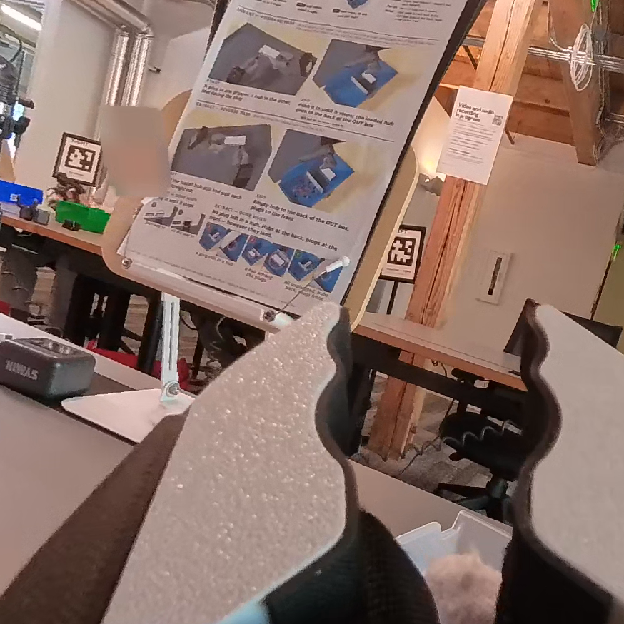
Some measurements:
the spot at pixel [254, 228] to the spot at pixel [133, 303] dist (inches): 148.7
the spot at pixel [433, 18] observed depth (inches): 24.3
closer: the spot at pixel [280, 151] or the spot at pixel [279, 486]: spot at pixel [279, 486]
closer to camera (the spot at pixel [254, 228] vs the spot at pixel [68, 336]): spot at pixel [254, 228]
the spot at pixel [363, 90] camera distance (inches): 24.7
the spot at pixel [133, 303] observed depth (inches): 167.4
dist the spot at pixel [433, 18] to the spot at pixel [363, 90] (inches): 4.2
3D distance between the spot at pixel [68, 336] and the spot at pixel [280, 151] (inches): 100.4
